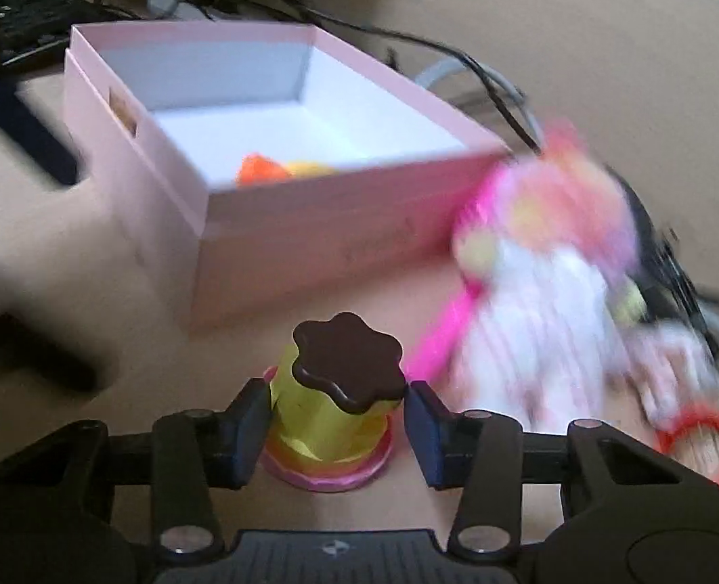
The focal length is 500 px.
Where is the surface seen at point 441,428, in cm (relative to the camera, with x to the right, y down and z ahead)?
(1.8, 3.0, 10.5)

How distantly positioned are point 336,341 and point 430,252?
0.521ft

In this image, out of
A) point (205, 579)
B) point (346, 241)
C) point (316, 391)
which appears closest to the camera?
point (205, 579)

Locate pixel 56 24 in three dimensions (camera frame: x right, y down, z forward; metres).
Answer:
(-0.243, -0.215, 0.310)

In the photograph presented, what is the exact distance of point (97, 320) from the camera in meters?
0.183

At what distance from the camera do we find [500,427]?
95 millimetres

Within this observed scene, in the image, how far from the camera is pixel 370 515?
0.535ft

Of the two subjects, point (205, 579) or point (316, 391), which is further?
point (316, 391)

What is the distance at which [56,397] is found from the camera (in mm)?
153

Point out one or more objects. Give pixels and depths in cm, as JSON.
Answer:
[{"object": "pink plush doll", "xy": [539, 287], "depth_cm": 20.3}, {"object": "brown lid", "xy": [339, 395], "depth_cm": 12.5}, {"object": "pink open box", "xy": [328, 219], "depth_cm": 20.5}]

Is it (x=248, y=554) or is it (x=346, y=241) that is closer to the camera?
(x=248, y=554)

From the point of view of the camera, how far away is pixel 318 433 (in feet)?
0.451

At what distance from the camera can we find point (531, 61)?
36.4 cm

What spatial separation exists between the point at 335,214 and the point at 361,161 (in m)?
0.151

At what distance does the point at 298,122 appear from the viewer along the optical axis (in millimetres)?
359

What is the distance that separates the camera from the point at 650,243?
0.287 meters

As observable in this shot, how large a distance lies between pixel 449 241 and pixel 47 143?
220 mm

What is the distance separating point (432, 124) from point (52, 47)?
298 mm
